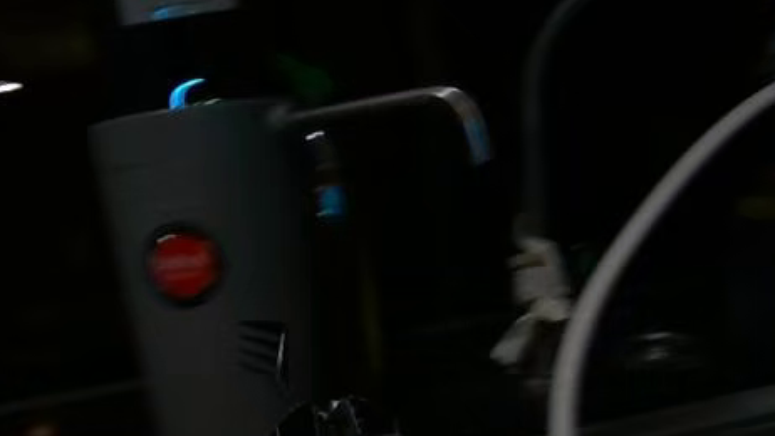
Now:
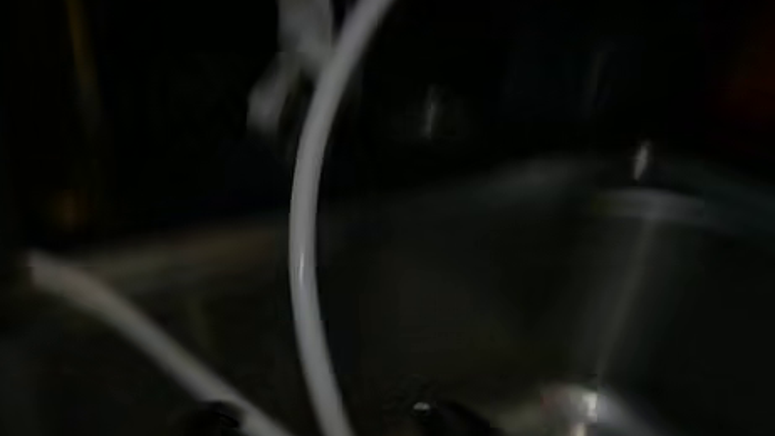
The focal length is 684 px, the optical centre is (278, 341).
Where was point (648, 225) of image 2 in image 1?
out of view
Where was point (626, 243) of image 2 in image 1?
out of view
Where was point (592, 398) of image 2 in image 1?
out of view
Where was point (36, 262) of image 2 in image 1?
out of view
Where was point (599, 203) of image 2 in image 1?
out of view
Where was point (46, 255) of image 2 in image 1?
out of view
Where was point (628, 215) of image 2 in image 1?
out of view
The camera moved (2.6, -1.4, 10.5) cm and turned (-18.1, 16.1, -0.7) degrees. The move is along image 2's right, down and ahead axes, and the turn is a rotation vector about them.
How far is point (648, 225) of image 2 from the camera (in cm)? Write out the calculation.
Match in image 1: out of view, so can't triangulate
Depth by eye ≈ 44.1 cm
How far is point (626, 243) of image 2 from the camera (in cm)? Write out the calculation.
Match in image 1: out of view, so can't triangulate
Depth by eye ≈ 44.7 cm
